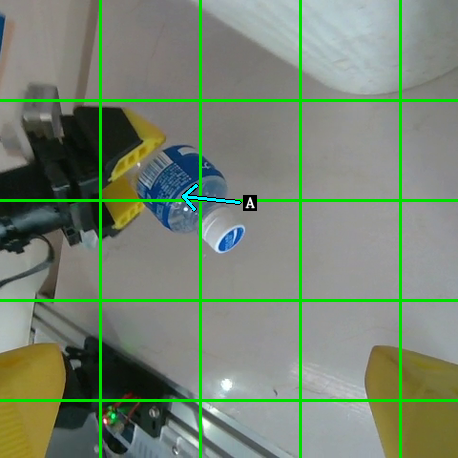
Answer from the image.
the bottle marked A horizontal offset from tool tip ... Left by 2.3 cm
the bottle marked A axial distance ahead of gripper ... 19.4 cm
